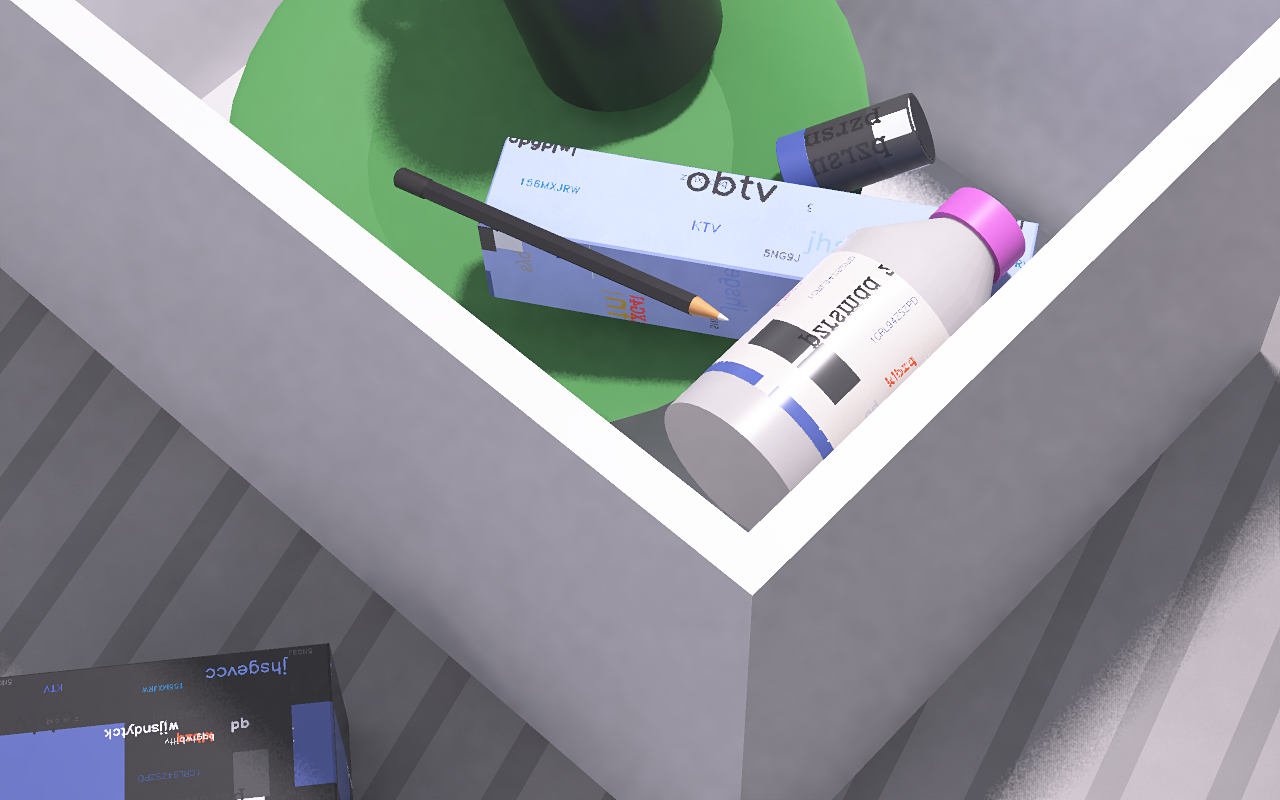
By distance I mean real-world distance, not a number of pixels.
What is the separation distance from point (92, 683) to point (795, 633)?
0.821 feet

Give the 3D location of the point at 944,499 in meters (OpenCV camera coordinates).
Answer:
(0.091, 0.030, 0.771)

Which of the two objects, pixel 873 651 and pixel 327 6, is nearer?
pixel 873 651

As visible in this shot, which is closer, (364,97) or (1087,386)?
(1087,386)

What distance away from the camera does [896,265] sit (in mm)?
796

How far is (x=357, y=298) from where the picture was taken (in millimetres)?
750

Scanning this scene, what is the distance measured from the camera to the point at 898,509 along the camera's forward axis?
0.740 metres

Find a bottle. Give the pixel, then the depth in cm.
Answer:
(837, 350), 78.1 cm

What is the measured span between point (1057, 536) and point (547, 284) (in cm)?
20.0

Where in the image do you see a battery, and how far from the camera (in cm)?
(859, 147), 89.1 cm

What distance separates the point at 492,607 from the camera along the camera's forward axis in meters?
0.849

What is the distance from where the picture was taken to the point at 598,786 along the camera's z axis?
0.893 metres

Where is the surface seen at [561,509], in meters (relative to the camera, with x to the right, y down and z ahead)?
(-0.023, 0.031, 0.744)

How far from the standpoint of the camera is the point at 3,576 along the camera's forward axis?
93.9cm

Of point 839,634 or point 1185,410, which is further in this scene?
point 1185,410

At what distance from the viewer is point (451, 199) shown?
0.868 meters

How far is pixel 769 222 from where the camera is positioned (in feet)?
2.827

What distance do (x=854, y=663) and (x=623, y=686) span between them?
72 millimetres

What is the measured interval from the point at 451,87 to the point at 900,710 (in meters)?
0.285
